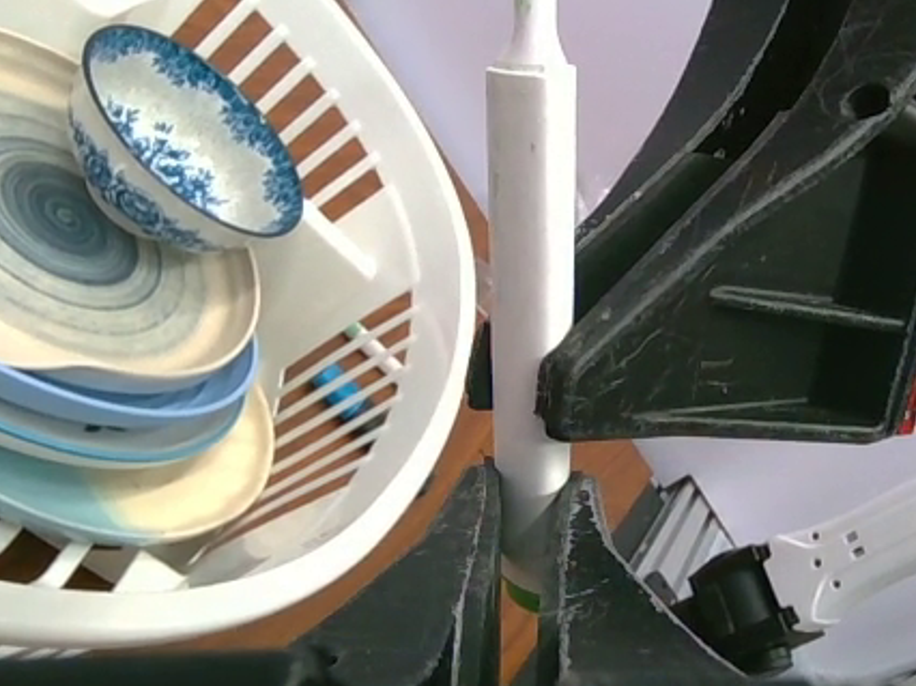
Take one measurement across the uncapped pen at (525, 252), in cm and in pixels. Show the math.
Physical size ≈ 1.2 cm
Edges: (491, 252), (573, 252)
Size in the image = 573 - 491 = 82 px
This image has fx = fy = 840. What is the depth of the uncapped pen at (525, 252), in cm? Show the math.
Distance = focal length * physical size / size in the image = 840 * 1.2 / 82 = 12.3 cm
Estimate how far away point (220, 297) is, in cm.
42.6
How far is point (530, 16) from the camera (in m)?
0.108
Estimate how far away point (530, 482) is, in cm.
13.2
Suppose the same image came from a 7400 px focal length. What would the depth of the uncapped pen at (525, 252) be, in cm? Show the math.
Distance = focal length * physical size / size in the image = 7400 * 1.2 / 82 = 108.3 cm
